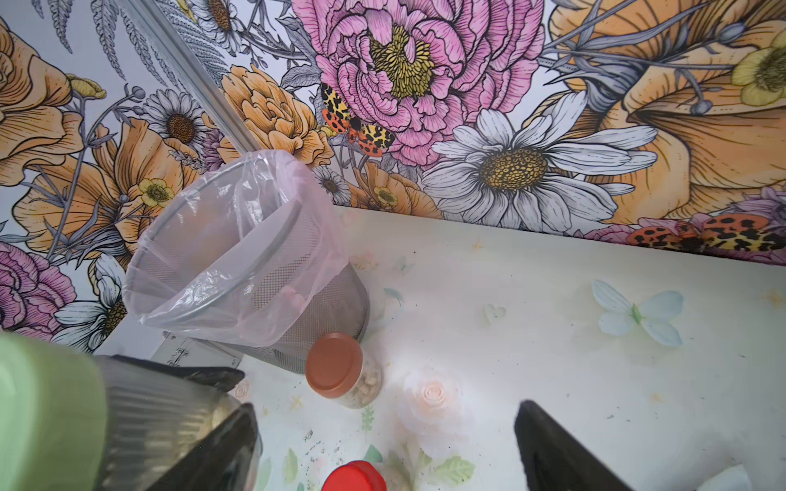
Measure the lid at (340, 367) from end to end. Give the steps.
Physical size ≈ 7.9 cm
Endpoints: (309, 352), (358, 377)
Apparent size = √((358 - 309)² + (377 - 352)²) = 55 px
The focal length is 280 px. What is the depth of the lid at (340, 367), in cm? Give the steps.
Depth = focal length × physical size / apparent size = 280 × 7.9 / 55 = 40.2 cm
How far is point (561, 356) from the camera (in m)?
0.395
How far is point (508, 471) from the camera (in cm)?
34.6
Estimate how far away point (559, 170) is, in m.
0.415
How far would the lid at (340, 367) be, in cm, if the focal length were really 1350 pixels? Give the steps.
Depth = focal length × physical size / apparent size = 1350 × 7.9 / 55 = 193.9 cm
